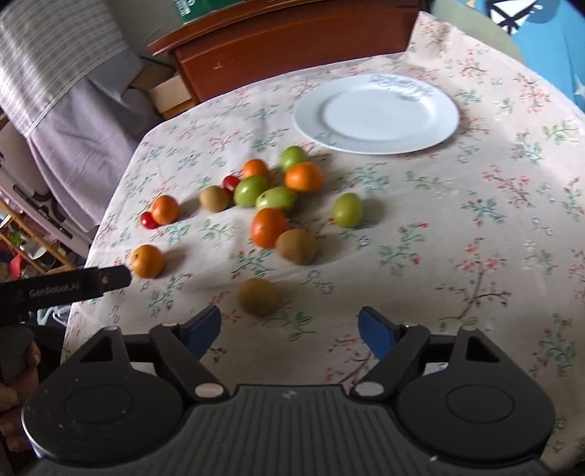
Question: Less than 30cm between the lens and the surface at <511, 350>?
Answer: yep

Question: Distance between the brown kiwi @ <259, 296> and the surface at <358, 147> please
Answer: 17.6cm

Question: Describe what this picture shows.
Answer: A black gripper is in front of a table with a floral cloth, on which small red, orange, green and brown fruit-like objects lie scattered near an empty white plate.

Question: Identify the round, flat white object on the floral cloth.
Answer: It is a white plate.

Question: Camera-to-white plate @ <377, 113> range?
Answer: 29.4cm

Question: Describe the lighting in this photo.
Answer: Soft, fairly even indoor light

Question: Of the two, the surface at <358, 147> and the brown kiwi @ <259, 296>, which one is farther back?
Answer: the surface at <358, 147>

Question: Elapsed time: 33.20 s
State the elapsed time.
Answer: 33.20 s

